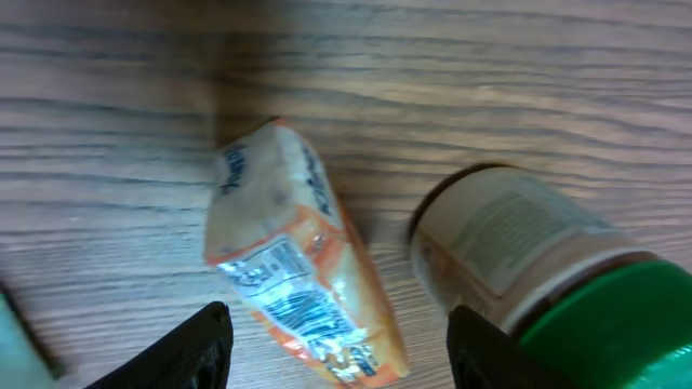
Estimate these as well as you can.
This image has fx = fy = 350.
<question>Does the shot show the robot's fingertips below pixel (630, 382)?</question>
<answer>no</answer>
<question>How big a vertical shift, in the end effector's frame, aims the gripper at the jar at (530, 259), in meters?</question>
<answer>up 0.012 metres</answer>
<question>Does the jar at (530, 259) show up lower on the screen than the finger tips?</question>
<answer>no</answer>
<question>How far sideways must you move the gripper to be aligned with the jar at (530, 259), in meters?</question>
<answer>right 0.054 metres</answer>
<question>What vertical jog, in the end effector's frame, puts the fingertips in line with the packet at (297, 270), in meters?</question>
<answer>up 0.022 metres</answer>
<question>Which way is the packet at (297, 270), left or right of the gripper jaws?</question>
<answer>left</answer>
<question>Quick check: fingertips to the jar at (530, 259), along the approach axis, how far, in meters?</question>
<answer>about 0.012 metres</answer>
